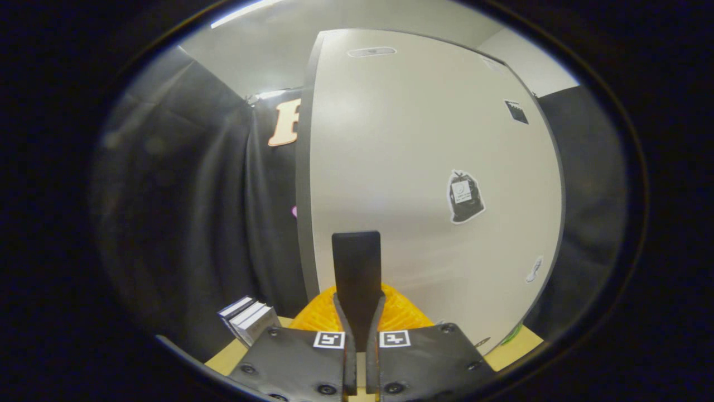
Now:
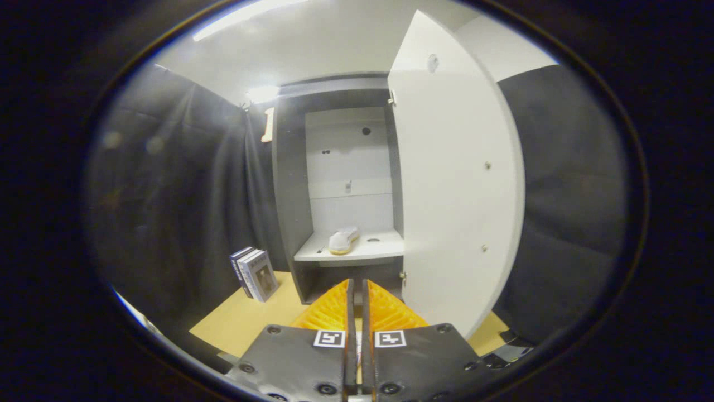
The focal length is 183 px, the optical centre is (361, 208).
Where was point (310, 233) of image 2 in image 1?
hidden
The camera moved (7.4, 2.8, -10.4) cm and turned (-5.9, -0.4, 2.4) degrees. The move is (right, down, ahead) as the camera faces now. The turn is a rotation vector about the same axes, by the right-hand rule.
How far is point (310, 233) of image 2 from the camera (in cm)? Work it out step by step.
Match in image 1: hidden, so can't triangulate
Estimated depth ≈ 25.8 cm
